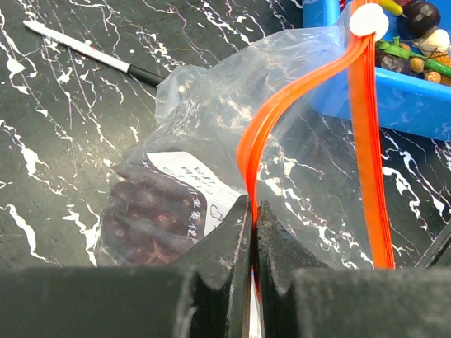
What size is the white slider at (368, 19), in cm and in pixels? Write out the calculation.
Real size ≈ 1.8 cm
Endpoints: (350, 15), (388, 25)
Apparent size = √((388 - 350)² + (25 - 15)²) = 39 px
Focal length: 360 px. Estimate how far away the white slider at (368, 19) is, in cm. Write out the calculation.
Distance from the camera = focal length · real size / apparent size = 360 · 1.8 / 39 = 16.6 cm
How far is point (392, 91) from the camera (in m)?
0.39
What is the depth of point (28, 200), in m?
0.32
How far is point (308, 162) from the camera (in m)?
0.44
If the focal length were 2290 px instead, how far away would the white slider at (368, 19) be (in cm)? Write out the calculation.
Distance from the camera = focal length · real size / apparent size = 2290 · 1.8 / 39 = 105.7 cm
